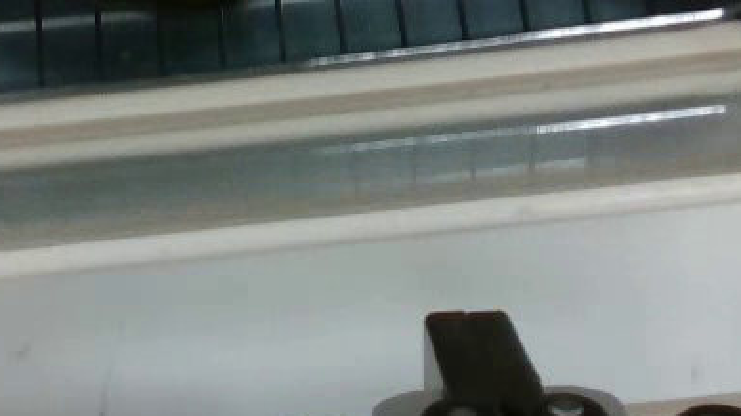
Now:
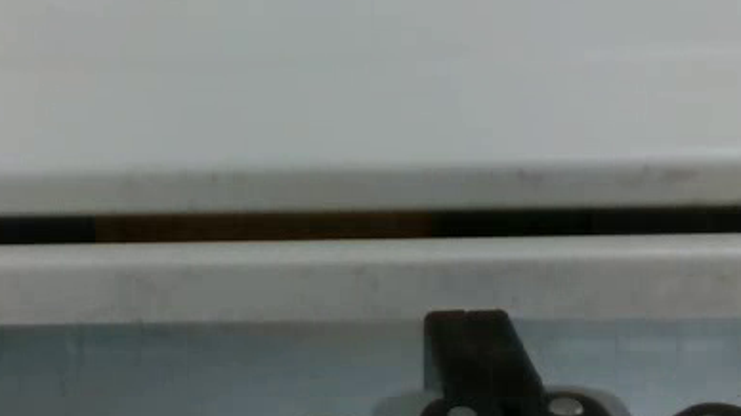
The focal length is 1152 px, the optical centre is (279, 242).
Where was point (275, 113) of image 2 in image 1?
out of view
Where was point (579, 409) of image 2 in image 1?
on the gripper
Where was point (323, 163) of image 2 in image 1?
out of view
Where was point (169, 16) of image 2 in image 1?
out of view
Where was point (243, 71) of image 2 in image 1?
out of view
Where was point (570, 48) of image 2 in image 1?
out of view
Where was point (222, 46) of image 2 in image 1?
out of view
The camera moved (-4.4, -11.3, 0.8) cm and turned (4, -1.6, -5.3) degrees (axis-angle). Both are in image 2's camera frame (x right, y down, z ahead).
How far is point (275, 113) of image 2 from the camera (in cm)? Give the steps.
In image 1: out of view, so can't triangulate
Estimated depth: about 19.4 cm
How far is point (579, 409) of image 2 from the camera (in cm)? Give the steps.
In image 1: it moves with the camera, so can't triangulate
Estimated depth: about 15.1 cm
